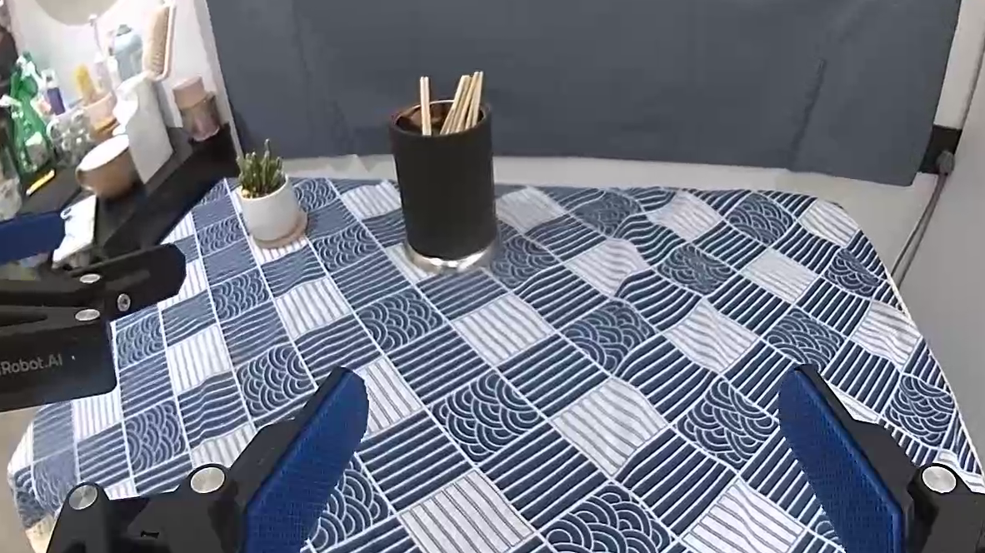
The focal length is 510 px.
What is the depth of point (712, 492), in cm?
34.9
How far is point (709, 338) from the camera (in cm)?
48.0
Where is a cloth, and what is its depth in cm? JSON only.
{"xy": [574, 499], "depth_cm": 34.7}
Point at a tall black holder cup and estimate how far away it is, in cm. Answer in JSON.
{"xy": [444, 176], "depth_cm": 49.9}
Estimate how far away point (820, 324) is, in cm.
49.7
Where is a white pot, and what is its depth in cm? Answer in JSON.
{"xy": [273, 217], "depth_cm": 56.0}
